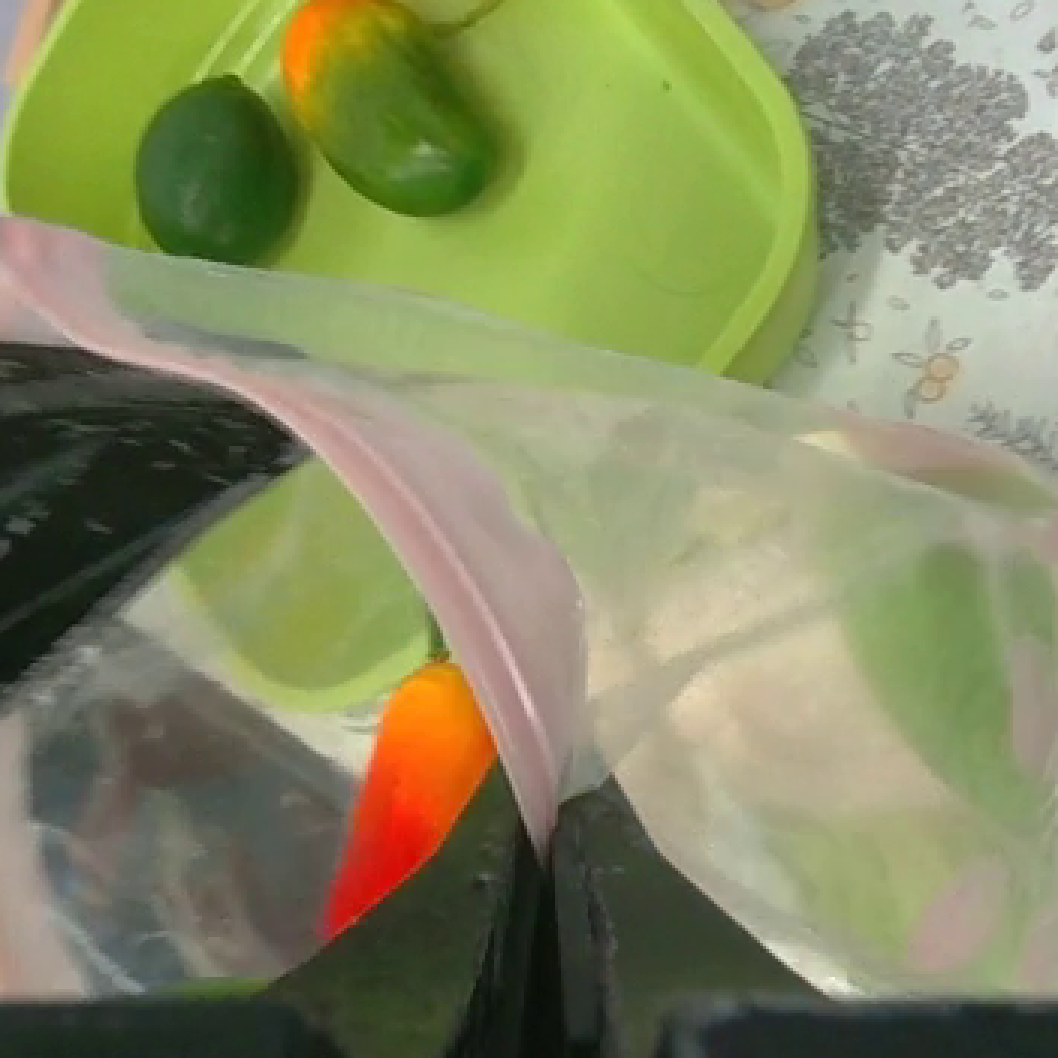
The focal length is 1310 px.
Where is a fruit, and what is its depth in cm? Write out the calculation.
Location: (212, 152)
Edges: (137, 171), (296, 171)
Span in pixels = 296 − 137 = 159 px
Real span ≈ 6.7 cm
Depth = focal length × real span / span in pixels = 1310 × 6.7 / 159 = 55.2 cm
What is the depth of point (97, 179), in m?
0.598
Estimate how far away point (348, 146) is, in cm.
50.7
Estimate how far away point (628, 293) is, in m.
0.489
